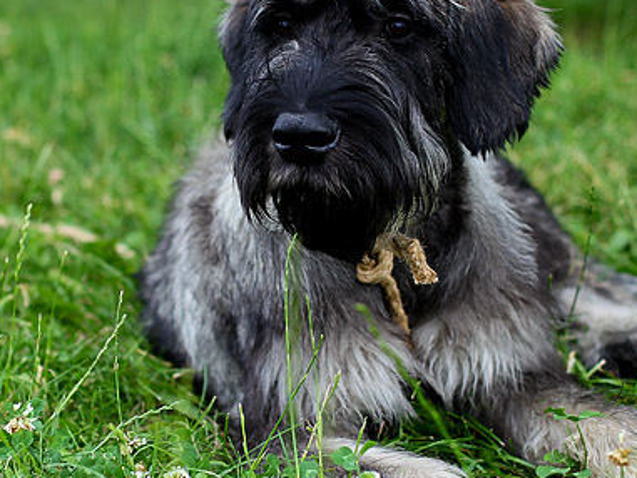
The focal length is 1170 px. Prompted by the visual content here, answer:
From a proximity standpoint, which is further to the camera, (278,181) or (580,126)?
(580,126)

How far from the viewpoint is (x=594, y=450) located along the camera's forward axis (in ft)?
10.6

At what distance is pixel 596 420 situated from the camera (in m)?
3.30

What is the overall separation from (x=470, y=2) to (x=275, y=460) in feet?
4.39

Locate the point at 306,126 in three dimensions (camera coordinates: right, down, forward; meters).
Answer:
(-0.03, -0.27, 2.82)

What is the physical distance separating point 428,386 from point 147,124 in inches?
123

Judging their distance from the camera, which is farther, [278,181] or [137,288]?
[137,288]

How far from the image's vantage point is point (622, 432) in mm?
3234

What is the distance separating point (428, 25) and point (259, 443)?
3.96 ft

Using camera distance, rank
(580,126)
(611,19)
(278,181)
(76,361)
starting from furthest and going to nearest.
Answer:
(611,19), (580,126), (76,361), (278,181)

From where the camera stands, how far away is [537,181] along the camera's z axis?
5439 mm

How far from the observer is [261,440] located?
3.25 meters

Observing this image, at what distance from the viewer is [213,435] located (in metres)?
3.47

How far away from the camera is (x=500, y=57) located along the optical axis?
128 inches

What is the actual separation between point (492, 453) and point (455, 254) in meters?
0.57

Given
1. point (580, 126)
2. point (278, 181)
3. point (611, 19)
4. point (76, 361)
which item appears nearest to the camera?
point (278, 181)

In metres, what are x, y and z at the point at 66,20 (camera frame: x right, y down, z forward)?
(-1.88, -1.62, 8.59)

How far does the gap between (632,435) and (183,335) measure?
1.44 m

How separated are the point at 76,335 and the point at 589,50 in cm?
475

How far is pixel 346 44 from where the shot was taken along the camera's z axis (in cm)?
304

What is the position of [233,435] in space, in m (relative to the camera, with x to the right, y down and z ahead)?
(-0.25, 0.57, 3.38)

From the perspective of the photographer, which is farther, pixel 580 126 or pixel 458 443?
pixel 580 126

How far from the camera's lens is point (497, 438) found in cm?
342
